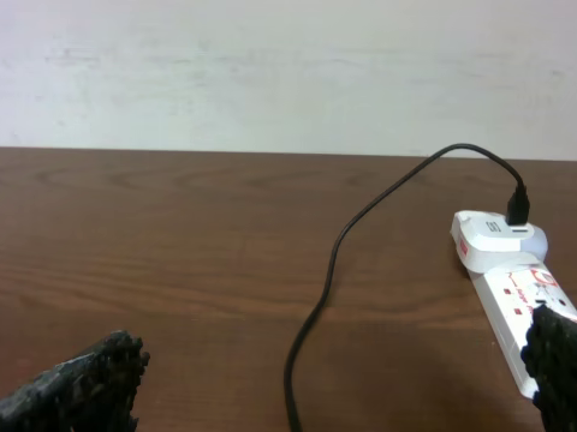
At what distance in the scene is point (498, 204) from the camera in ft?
1.528

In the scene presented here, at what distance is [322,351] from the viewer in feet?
0.970

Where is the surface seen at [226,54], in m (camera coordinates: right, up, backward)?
(-0.088, 0.233, -0.566)

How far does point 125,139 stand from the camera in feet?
2.162

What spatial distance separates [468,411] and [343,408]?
3.23 inches

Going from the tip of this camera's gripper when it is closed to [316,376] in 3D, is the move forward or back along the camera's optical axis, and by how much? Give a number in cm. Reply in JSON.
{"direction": "forward", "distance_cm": 18.3}

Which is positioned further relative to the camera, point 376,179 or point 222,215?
point 376,179

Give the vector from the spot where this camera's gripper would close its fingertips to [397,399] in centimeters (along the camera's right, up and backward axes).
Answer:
(6.6, -8.9, -16.3)

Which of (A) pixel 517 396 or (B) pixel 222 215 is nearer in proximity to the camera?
(A) pixel 517 396

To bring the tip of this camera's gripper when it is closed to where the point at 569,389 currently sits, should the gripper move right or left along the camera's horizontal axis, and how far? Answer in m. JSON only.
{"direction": "right", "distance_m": 0.051}

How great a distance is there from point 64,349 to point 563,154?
26.92 inches

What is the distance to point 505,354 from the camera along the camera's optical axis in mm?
278

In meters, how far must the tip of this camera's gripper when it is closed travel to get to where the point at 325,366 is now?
0.205

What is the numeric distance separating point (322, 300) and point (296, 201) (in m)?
0.181

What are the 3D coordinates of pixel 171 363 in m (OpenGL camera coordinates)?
(-0.086, -0.109, -0.294)

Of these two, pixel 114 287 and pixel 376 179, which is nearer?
pixel 114 287

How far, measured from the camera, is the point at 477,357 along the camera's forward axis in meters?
0.281

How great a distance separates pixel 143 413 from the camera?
0.261 metres

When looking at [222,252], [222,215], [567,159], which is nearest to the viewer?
[222,252]

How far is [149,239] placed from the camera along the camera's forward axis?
433mm

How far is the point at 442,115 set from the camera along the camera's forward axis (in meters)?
0.569

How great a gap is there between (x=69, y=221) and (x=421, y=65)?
0.498m

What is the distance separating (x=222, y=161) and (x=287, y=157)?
3.91 inches

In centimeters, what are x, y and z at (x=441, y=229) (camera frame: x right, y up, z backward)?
(17.2, -1.5, -42.5)

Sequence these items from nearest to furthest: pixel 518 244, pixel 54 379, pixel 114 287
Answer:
pixel 54 379 → pixel 518 244 → pixel 114 287

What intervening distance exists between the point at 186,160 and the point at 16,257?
0.866 ft

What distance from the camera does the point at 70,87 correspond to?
0.623 meters
